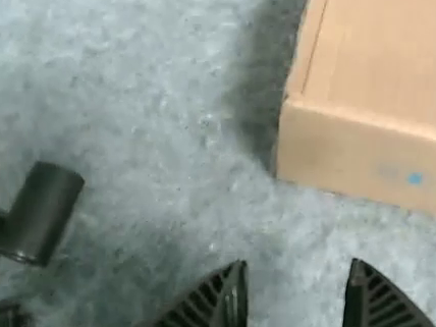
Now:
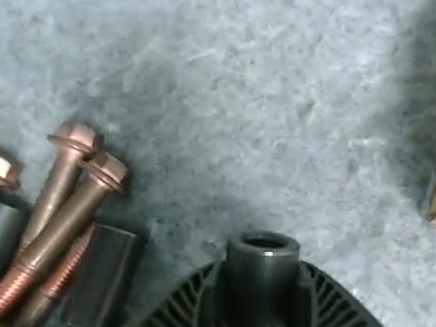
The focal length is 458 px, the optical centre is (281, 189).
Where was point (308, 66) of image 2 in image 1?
[160, 62]
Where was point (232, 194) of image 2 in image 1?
[92, 177]
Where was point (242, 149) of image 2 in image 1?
[103, 138]
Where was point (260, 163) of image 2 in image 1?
[121, 150]
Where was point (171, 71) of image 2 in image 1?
[30, 75]
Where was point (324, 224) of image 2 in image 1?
[182, 194]
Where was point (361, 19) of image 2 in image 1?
[207, 18]
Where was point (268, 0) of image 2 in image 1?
[121, 7]
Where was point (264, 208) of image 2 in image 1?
[124, 186]
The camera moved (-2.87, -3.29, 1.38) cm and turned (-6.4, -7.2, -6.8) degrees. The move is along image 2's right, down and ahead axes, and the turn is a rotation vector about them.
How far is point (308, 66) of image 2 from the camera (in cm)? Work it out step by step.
In image 1: (160, 62)
Lens distortion: small
Corrected for the turn = (160, 62) rotated by (6.4, 7.2, 6.8) degrees = (235, -2)
Disparity in x = 235 − 308 = -73 px
Pixels from centre = 235 − 281 = -46 px
Depth = (focal length × move right − pixels from centre × move ahead) ÷ disparity = (458 × (-2.87) − (-46) × 1.38) ÷ (-73) = (-1314.46 − (-63.48)) ÷ (-73) = -1250.98 ÷ (-73) = 17.1 cm
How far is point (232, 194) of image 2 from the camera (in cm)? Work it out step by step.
In image 1: (92, 177)
Lens distortion: small
Corrected for the turn = (92, 177) rotated by (6.4, 7.2, 6.8) degrees = (160, 109)
Disparity in y = 109 − 194 = -85 px
Pixels from centre = 109 − 189 = -80 px
Depth = (focal length × move down − pixels from centre × move ahead) ÷ disparity = (458 × (-3.29) − (-80) × 1.38) ÷ (-85) = (-1506.82 − (-110.4)) ÷ (-85) = -1396.42 ÷ (-85) = 16.4 cm
